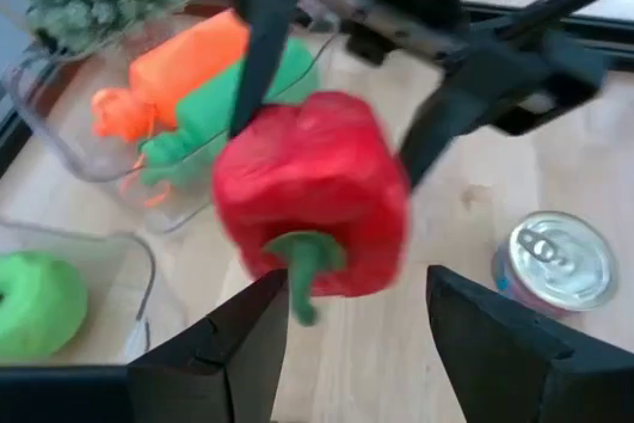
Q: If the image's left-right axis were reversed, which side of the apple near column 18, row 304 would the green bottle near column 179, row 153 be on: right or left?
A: left
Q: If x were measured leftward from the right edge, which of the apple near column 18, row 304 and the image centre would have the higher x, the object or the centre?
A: the object
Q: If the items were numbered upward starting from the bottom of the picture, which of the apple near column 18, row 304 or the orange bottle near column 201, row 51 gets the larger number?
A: the orange bottle
